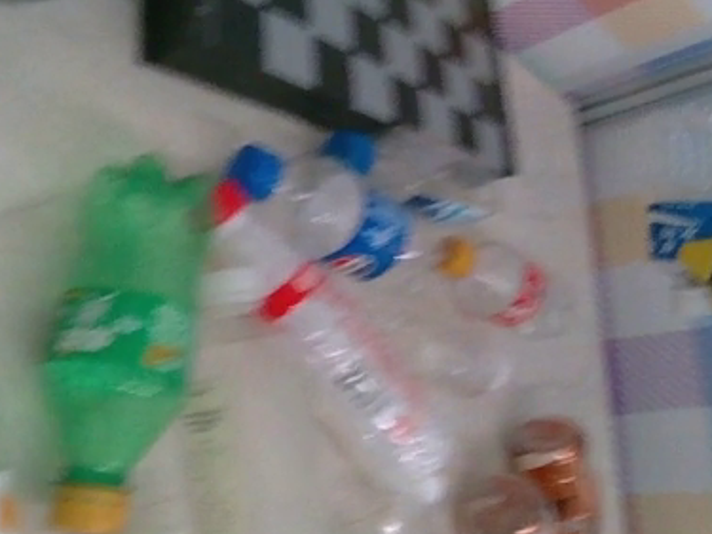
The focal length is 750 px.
Claim one: the orange cap located at (92, 510) is longer than the green bottle located at (116, 367). Claim two: the orange cap located at (92, 510) is shorter than the green bottle located at (116, 367). Which one can be rejected, claim two or claim one?
claim one
Suppose the orange cap located at (92, 510) gets bumped rightward in the photo. Does that move it toward the centre?
yes
If you swept your eyes up from the bottom edge of the picture, which of the green bottle located at (116, 367) or the orange cap located at (92, 510) would you come to first?
the orange cap
